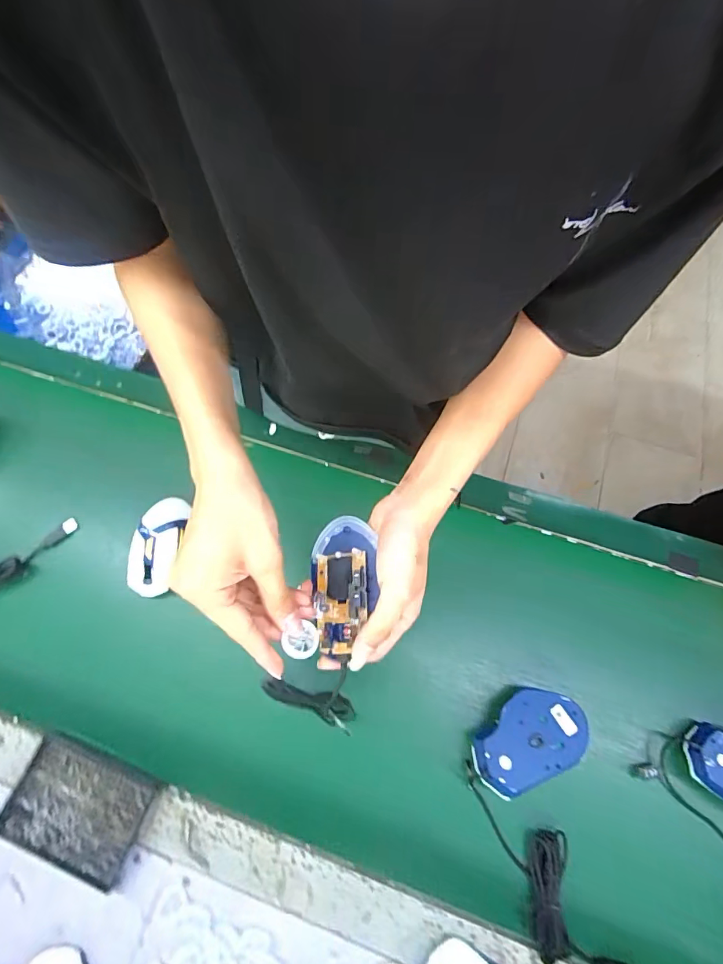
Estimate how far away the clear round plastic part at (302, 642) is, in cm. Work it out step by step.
Edges: (299, 619), (299, 660)
Actual size ≈ 3.0 cm
Apparent size = 660 - 619 = 41 px
Focal length ≈ 440 px
Depth = focal length · actual size / apparent size = 440 · 3.0 / 41 = 32.2 cm
